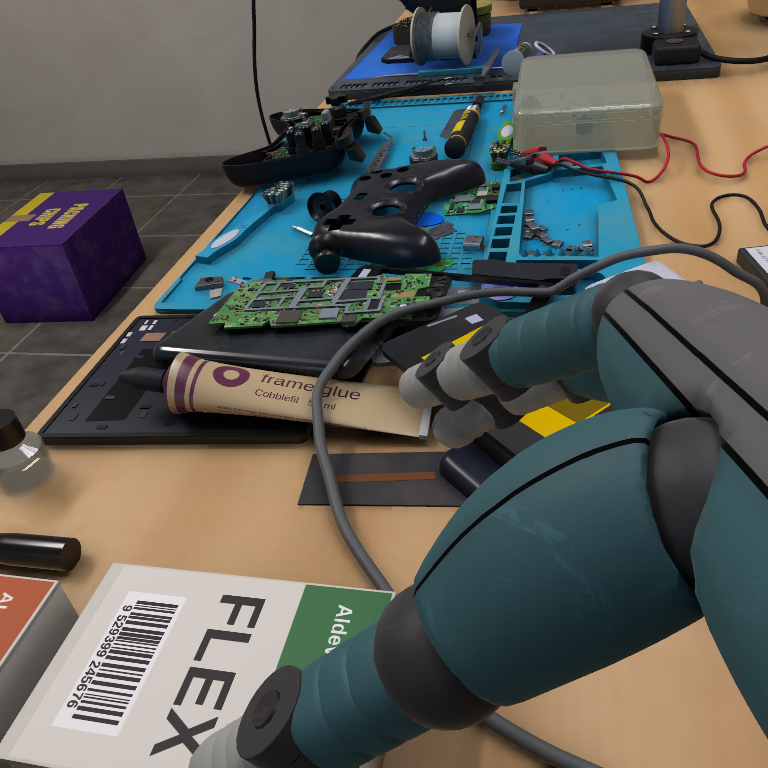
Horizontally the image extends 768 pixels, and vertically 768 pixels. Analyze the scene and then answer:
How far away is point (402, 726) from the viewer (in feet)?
0.308

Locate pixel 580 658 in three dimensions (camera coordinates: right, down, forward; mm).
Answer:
(22, 30, 79)

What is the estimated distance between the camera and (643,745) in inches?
8.72

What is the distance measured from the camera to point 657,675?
0.783 ft

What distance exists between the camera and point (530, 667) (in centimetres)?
8.1

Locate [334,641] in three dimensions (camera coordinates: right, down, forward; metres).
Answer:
(-0.015, 0.079, 0.223)

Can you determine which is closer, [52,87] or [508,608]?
[508,608]

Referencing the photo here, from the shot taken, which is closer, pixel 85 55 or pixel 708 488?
pixel 708 488

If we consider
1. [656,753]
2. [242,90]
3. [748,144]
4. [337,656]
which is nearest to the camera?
[337,656]

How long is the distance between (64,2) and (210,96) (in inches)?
23.79

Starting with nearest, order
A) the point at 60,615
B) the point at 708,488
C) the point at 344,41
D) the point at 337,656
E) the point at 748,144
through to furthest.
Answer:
the point at 708,488 → the point at 337,656 → the point at 60,615 → the point at 748,144 → the point at 344,41

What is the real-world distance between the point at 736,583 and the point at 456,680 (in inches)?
1.47

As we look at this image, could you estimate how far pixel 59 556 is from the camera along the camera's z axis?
0.976 ft

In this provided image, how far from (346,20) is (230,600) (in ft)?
8.584

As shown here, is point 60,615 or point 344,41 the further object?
point 344,41

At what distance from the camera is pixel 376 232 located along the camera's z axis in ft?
1.603

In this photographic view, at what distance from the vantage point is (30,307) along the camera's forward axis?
2.056 metres

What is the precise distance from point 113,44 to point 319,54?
2.629ft

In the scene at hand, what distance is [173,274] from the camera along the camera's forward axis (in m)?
0.522

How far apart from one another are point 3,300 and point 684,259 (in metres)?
2.046

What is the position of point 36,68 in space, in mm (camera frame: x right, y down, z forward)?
(-1360, -1235, 2839)

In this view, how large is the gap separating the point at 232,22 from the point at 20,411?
1.628 meters

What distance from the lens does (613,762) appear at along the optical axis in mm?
218
